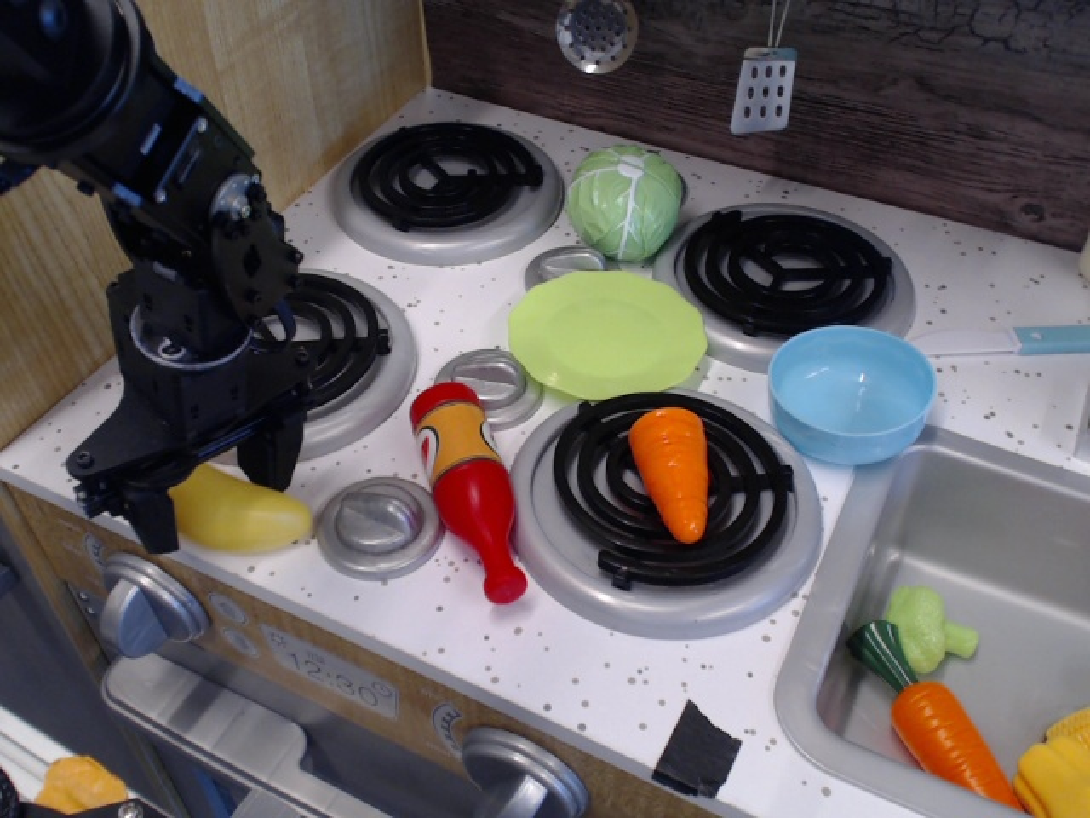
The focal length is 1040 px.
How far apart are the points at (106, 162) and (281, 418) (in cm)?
17.1
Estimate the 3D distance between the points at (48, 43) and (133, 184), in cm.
6.0
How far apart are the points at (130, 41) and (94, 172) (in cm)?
4.1
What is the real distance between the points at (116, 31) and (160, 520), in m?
0.216
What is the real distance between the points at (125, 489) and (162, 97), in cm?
16.6
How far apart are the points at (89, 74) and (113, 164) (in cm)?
4.0
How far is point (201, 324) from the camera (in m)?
0.335
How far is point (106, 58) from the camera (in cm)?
22.6
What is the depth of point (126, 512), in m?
0.390
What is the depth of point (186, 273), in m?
0.325
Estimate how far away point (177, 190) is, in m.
0.281
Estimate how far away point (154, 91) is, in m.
0.262
